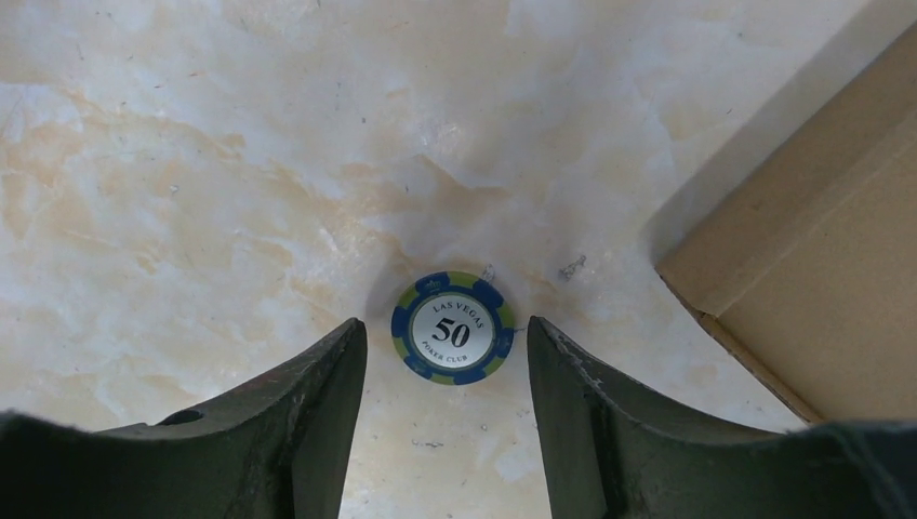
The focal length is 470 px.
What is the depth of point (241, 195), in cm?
14.5
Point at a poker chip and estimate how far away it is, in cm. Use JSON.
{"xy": [453, 332], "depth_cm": 15.4}
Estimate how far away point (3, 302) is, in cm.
16.3
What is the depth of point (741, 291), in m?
0.11
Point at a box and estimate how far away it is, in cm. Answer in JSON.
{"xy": [791, 270], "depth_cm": 14.1}
